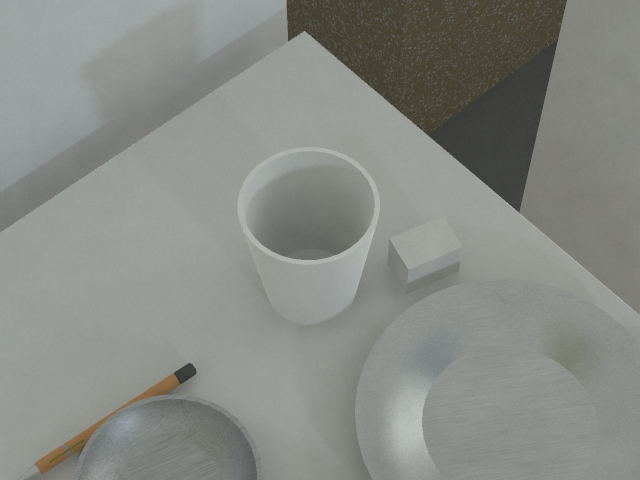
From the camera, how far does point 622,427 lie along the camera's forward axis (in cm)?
71.2

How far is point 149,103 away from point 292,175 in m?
0.191

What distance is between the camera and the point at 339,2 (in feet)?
5.966

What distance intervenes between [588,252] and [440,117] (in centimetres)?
60.2

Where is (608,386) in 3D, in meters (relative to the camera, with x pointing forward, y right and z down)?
(0.727, 0.171, 0.087)

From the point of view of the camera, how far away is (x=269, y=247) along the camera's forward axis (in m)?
0.762

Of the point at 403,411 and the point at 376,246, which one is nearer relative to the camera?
the point at 403,411

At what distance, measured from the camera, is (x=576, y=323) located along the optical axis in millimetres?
745

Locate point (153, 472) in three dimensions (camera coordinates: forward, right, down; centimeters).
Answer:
(70.6, -9.6, 13.4)

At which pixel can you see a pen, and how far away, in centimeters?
(87, 433), 71.5 centimeters

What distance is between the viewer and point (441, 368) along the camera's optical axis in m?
0.740

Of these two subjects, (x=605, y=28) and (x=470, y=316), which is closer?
(x=470, y=316)

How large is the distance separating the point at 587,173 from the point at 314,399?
27.68 inches

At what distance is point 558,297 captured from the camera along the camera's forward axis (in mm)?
751

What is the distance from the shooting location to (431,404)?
728 mm

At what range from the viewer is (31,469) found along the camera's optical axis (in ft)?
2.312

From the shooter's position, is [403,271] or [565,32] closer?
[403,271]

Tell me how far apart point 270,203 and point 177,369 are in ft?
0.380
